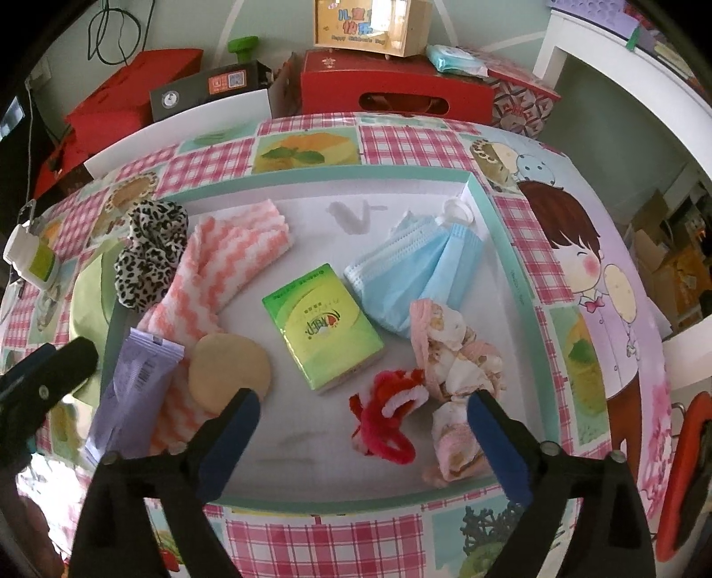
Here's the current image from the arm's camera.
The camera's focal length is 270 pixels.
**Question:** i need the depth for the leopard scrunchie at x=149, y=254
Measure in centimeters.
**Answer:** 15.9

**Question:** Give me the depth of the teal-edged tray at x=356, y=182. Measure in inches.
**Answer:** 8.4

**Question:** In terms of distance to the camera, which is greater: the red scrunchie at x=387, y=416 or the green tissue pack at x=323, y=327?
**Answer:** green tissue pack

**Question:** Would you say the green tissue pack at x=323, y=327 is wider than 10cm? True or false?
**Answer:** false

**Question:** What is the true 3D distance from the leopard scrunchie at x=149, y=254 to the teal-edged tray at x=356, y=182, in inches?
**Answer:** 7.0

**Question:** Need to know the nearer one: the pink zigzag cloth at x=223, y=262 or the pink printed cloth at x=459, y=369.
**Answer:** pink printed cloth

